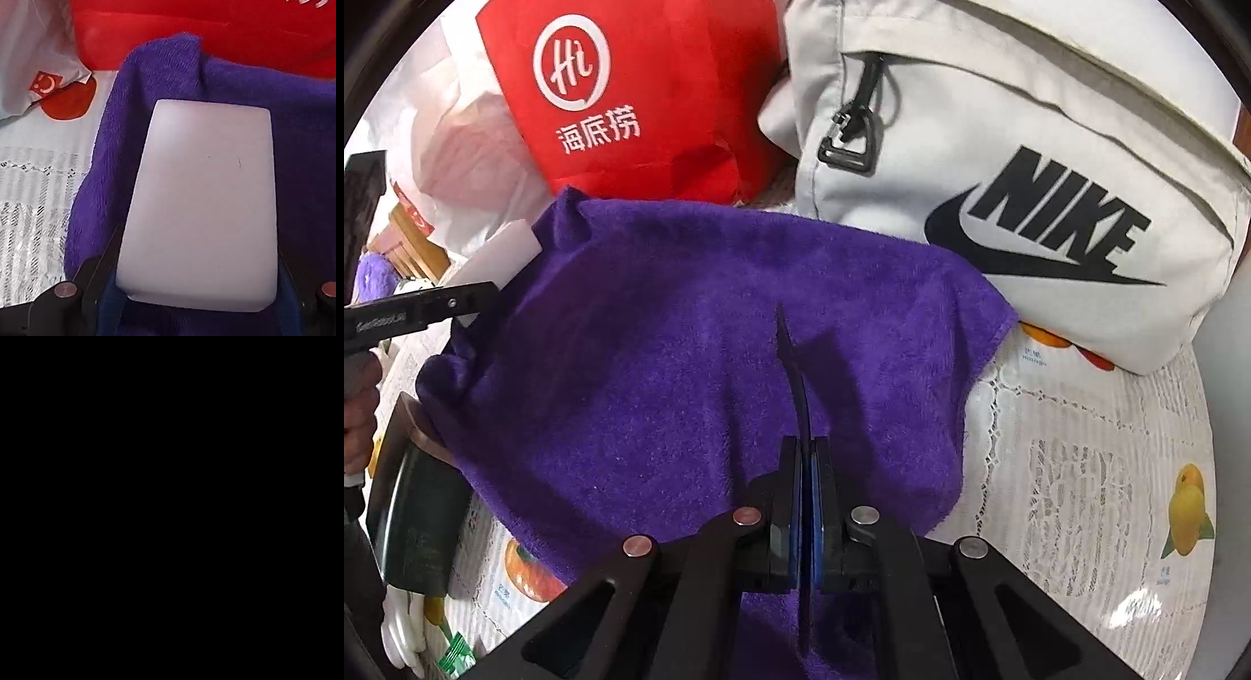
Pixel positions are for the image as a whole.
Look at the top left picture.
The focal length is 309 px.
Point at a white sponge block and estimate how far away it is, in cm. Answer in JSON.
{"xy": [203, 204], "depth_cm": 10.1}
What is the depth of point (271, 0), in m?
0.168
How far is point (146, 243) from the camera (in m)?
0.092
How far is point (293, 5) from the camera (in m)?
0.171
